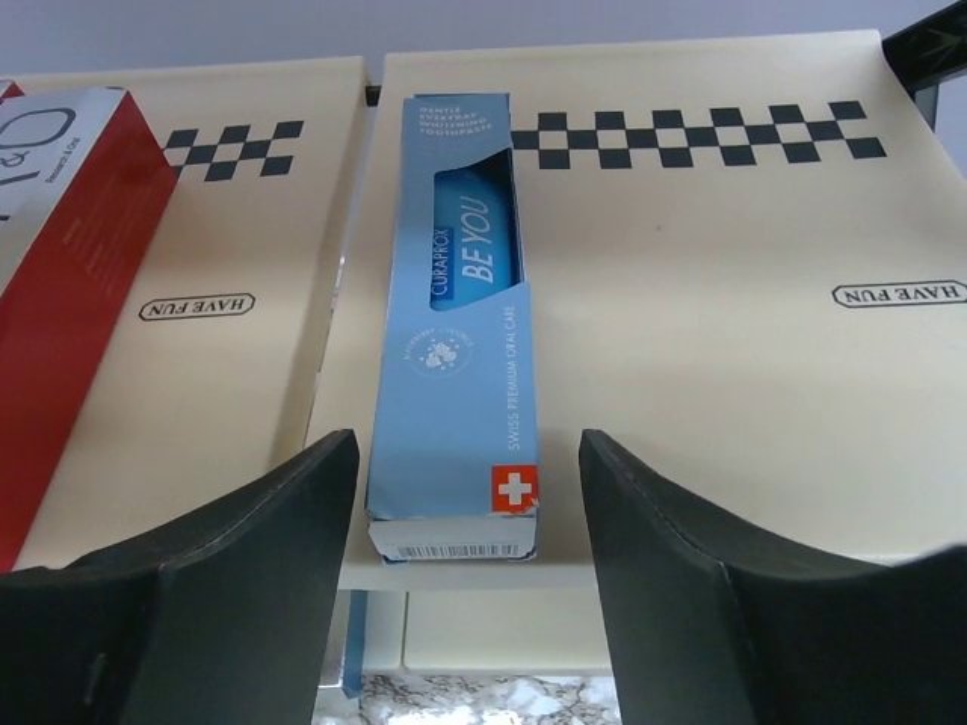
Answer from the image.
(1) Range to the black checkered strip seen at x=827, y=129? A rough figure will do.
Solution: Approx. 9 inches.
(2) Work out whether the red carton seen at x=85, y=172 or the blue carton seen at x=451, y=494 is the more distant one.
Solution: The red carton.
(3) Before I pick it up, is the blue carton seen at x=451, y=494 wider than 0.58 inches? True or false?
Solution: True.
